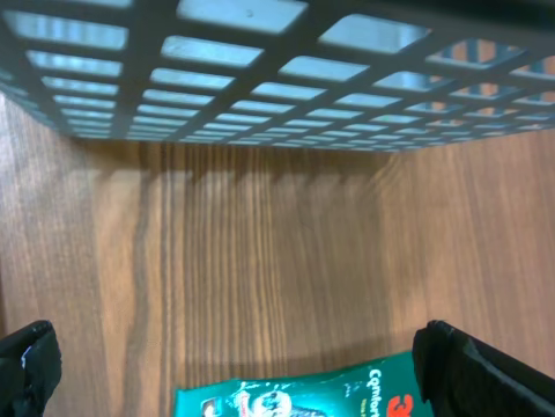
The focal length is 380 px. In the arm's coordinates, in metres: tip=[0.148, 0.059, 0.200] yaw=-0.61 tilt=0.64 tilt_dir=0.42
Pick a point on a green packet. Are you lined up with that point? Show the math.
Green packet: pixel (370, 389)
Where the gripper would land if lowered straight down: (140, 272)
Gap right in the image ≈ 0.207 m
Gap up in the image ≈ -0.111 m
Image right, in the arm's axes = (cos(yaw), sin(yaw)) = (cos(-0.61), sin(-0.61)) = (0.820, -0.573)
Image up, in the arm's axes = (-sin(yaw), cos(yaw)) = (0.573, 0.820)
Move = gap right × image right + gap up × image up = 0.207 × (0.820, -0.573) + (-0.111) × (0.573, 0.820) = (0.106, -0.210) m
Goal = tip + move = (0.148, 0.059) + (0.106, -0.210) = (0.254, -0.151) m
Distance to move = √(0.106² + (-0.210)²) = 0.235 m
Lined up (within 0.02 m)? 0.235 ≥ 0.02, so no
